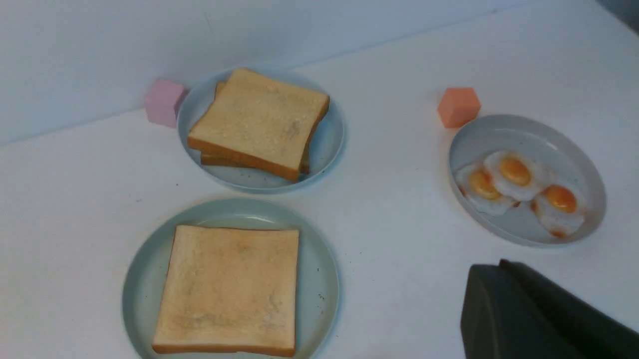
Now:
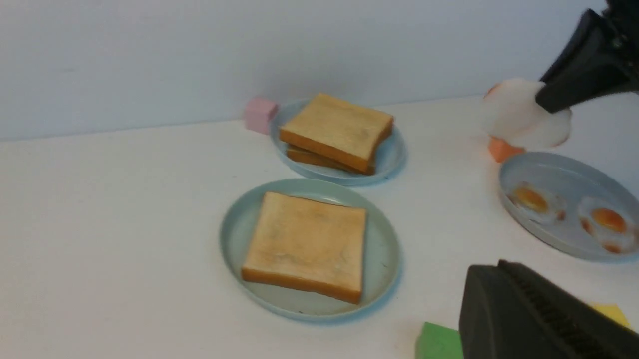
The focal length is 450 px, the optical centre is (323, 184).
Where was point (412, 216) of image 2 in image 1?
[353, 220]
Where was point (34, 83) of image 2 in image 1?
out of view
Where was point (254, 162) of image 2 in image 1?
[165, 171]
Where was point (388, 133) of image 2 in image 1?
[324, 113]
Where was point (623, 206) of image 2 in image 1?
[579, 178]
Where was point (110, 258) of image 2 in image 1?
out of view
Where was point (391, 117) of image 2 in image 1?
[327, 97]
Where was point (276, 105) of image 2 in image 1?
[185, 90]
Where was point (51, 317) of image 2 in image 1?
out of view
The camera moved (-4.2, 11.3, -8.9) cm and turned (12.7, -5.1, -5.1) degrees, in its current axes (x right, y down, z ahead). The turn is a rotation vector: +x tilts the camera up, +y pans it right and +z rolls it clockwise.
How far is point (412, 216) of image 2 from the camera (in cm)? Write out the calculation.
Same point in image 1: (353, 220)
Lens distortion: small
With the camera's turn undone = (353, 220) rotated by (-12.7, 5.1, 5.1) degrees = (388, 329)
Parallax in y = 329 - 216 = 113 px
Pixels from centre = 329 - 184 = 145 px
Depth = (focal length · move down - pixels from centre · move ahead) / parallax = (450 · 11.3 - 145 · (-8.9)) / 113 = (5085 - (-1290.5)) / 113 = 6375.5 / 113 = 56.4 cm
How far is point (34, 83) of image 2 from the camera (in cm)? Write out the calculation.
Same point in image 1: out of view, so can't triangulate
Estimated depth ≈ 53.6 cm
